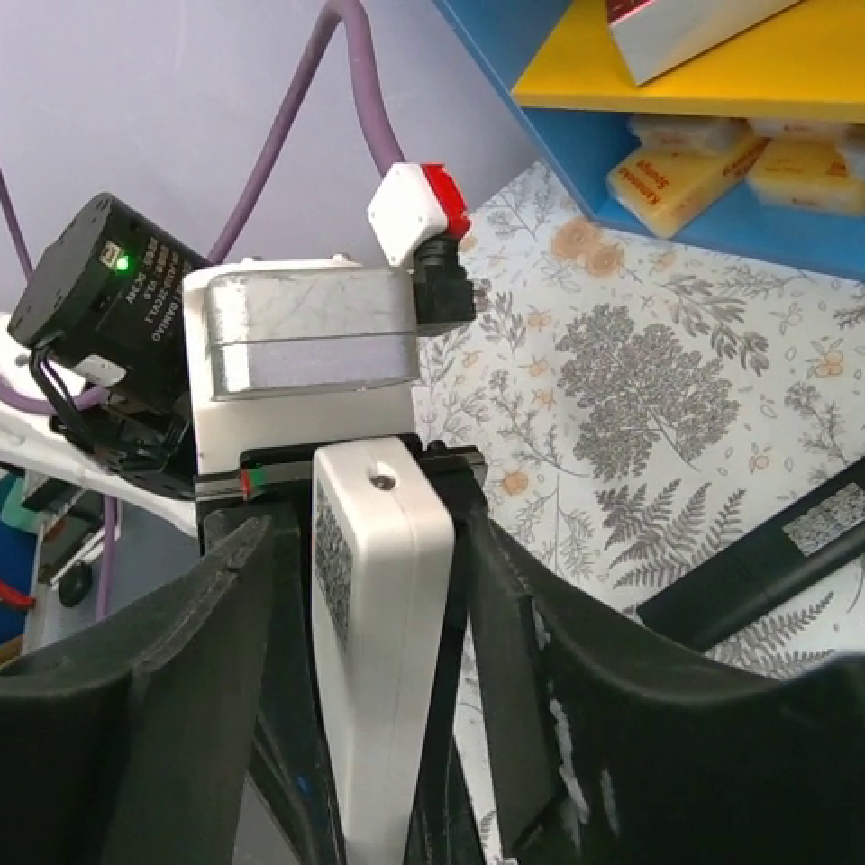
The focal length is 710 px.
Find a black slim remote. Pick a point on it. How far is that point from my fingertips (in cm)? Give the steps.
Where the fingertips would meet: at (370, 531), depth ≈ 14.9 cm
Black slim remote: at (864, 505), depth ≈ 34.4 cm
Ahead = object depth - fingertip depth = 34.4 - 14.9 = 19.5 cm
Right of the fingertips ≈ 24.1 cm
Down from the fingertips ≈ 1.3 cm
Total distance = √(ahead² + right² + down²) = √(19.5² + 24.1² + 1.3²) = 31.0 cm
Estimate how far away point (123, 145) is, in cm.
59.4
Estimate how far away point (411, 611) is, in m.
0.137
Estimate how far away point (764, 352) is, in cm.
42.7
